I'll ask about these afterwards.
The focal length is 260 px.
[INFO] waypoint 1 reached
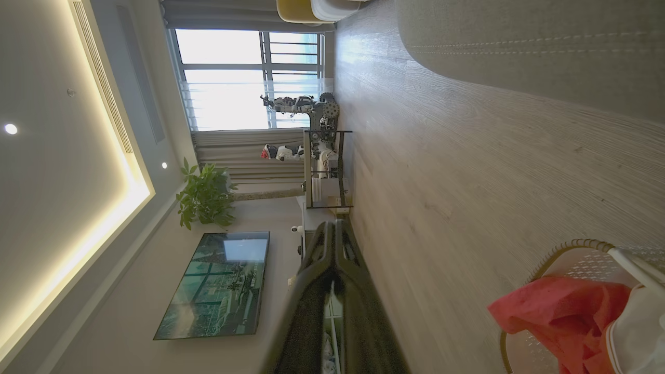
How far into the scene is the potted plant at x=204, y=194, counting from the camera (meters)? 3.55
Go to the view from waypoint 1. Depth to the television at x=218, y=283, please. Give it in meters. 2.61
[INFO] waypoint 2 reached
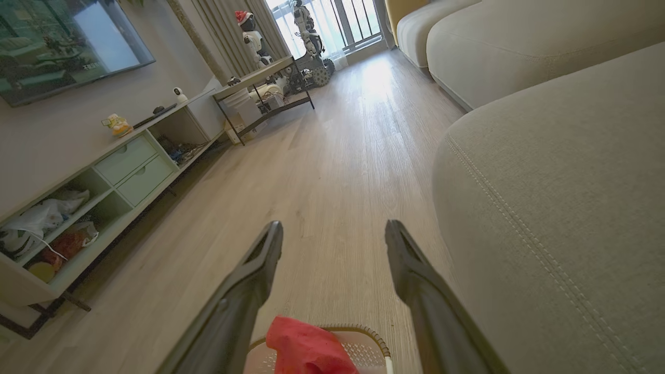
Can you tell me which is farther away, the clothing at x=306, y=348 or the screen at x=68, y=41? screen
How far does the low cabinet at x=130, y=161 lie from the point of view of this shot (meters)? 1.50
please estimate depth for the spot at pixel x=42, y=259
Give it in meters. 1.15
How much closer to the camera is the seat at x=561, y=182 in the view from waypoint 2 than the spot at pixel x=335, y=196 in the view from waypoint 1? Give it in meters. 2.32
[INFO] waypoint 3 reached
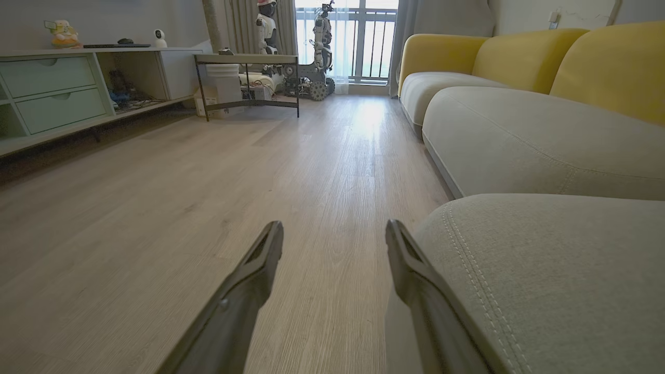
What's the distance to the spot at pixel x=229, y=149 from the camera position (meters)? 1.49
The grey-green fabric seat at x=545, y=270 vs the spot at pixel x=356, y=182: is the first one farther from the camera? No.
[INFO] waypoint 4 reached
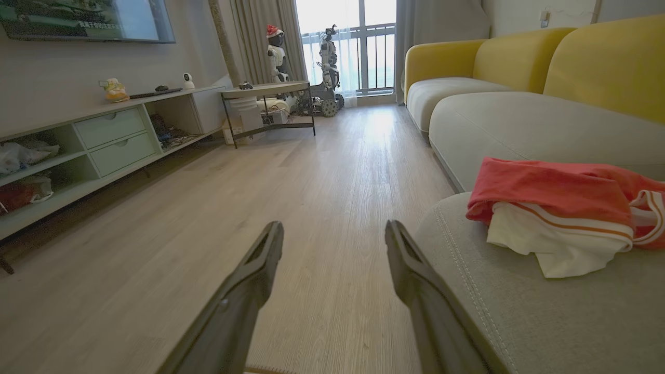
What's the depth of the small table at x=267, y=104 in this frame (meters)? 3.00
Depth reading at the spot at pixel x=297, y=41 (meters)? 3.23
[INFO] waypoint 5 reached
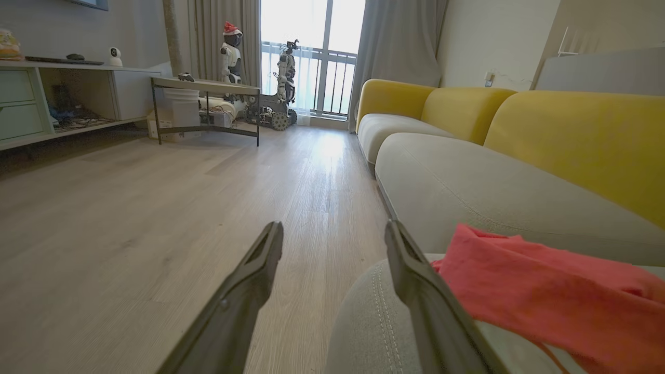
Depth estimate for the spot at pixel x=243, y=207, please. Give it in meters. 1.18
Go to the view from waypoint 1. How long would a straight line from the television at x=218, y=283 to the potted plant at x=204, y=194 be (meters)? 1.42
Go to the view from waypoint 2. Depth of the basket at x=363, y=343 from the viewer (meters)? 0.41
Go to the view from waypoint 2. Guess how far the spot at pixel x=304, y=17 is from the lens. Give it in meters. 3.00
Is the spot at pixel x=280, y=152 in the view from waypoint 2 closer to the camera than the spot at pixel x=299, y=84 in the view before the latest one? Yes.
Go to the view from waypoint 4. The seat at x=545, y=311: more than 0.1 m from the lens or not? Yes.
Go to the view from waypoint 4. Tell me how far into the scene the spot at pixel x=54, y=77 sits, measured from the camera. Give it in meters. 1.43
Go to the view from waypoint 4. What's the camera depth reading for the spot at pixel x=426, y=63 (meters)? 2.60
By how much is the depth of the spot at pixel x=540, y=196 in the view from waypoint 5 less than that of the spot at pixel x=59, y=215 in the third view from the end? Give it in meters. 0.24
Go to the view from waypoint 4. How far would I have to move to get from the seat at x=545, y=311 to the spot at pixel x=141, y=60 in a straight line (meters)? 2.67
